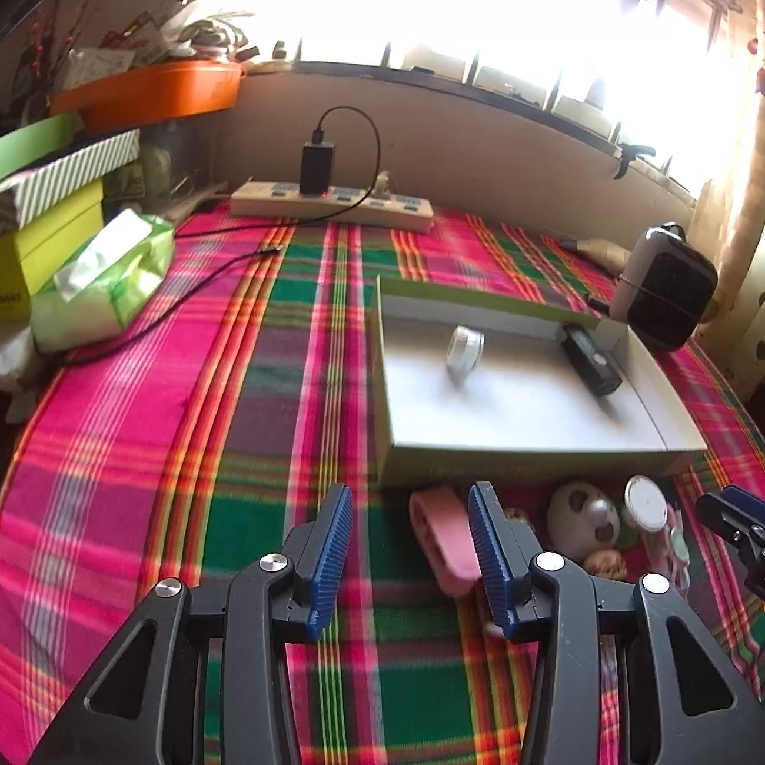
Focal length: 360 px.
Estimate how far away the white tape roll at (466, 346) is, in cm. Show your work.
Actual size: about 3.4 cm
Edges: (455, 377), (471, 330)
Size in the image = sqrt((471 - 455)^2 + (377 - 330)^2) = 50 px
Depth = focal length * actual size / size in the image = 360 * 3.4 / 50 = 24.5 cm
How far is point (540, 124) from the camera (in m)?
0.439
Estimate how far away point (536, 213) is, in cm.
55.0
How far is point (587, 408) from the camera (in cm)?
25.2
